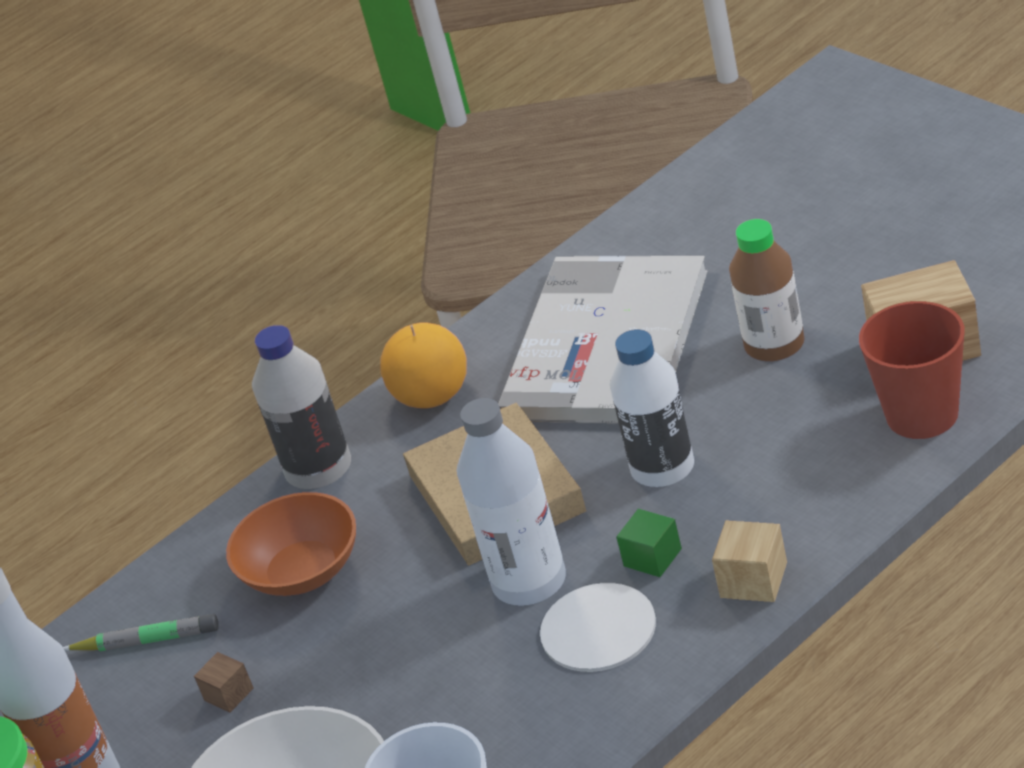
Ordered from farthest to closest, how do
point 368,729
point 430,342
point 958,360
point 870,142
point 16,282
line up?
point 16,282
point 870,142
point 430,342
point 958,360
point 368,729

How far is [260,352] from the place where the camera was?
1980 mm

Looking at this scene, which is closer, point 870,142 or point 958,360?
point 958,360

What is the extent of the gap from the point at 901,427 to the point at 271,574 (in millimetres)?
530

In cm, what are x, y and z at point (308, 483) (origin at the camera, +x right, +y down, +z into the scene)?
(-17.5, 8.5, 204.7)

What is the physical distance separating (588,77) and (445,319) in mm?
1257

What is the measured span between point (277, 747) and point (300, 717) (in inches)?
1.15

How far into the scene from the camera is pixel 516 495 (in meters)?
1.817

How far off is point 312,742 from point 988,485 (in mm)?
1624

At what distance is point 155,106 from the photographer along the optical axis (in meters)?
4.430

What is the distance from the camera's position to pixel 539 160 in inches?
125.97

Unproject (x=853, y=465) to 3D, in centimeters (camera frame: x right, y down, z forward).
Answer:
(27.6, 6.6, 193.0)

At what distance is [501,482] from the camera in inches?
71.15

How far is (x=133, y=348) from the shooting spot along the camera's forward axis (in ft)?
12.668

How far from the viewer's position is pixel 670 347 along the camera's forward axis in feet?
6.776

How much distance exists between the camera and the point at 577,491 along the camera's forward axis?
6.360 ft

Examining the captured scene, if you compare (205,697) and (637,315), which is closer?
(205,697)
